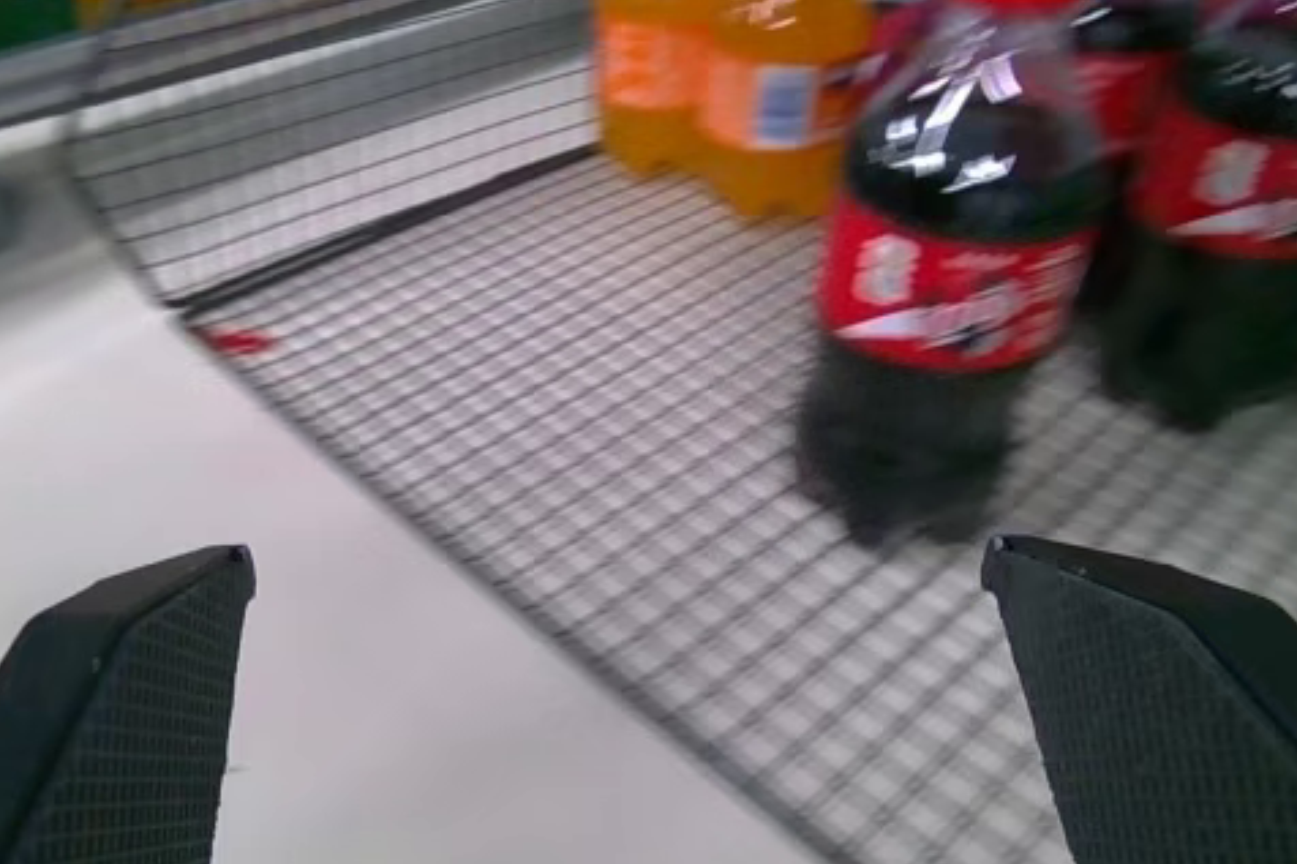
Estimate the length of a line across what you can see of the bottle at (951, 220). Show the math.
Actual span ~ 5.7 cm
Opposite edges: (845, 196), (1087, 251)
Span in pixels = sqrt((1087 - 845)**2 + (251 - 196)**2) = 248 px
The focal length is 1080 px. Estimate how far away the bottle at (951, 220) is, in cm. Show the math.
Distance from the camera = focal length * actual span / span in pixels = 1080 * 5.7 / 248 = 24.8 cm
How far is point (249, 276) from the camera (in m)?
0.419
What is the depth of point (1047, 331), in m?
0.259
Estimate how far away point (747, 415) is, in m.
0.358
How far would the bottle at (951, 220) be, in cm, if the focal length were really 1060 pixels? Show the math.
Distance from the camera = focal length * actual span / span in pixels = 1060 * 5.7 / 248 = 24.4 cm
